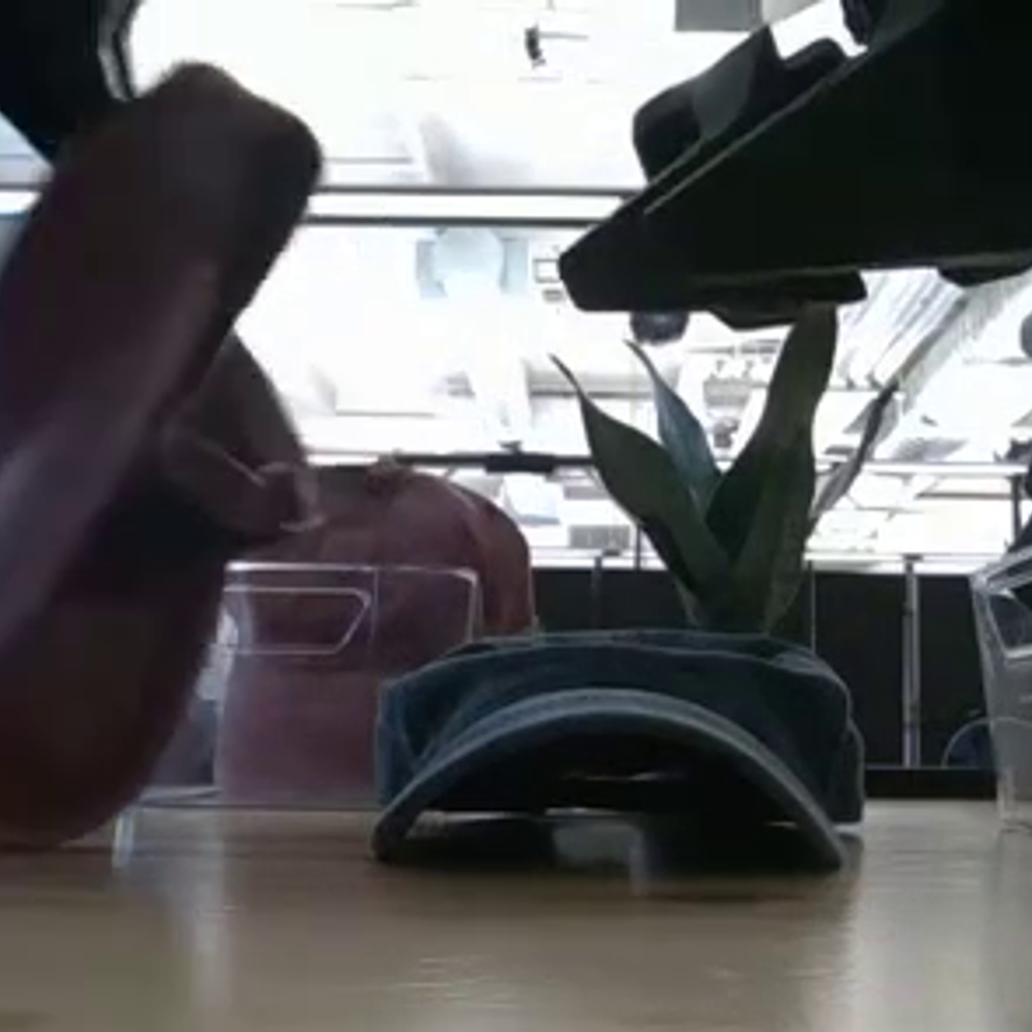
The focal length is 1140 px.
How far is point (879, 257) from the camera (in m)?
0.194
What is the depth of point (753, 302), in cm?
23.1
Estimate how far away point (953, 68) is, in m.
0.190
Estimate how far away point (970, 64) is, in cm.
19.2
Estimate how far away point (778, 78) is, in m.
0.234
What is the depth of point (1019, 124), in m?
0.194
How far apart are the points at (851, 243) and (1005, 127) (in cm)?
3.7
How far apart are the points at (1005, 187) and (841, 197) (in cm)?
2.9
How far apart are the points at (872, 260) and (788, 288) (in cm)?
4.3
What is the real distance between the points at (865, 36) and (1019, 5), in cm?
7.2
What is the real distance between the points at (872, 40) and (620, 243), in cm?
8.7
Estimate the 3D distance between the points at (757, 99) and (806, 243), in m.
0.064
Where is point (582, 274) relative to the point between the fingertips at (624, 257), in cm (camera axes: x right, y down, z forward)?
-0.7, -0.1, 1.3
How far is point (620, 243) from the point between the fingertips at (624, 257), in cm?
1.7
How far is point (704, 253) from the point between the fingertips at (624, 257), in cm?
2.0
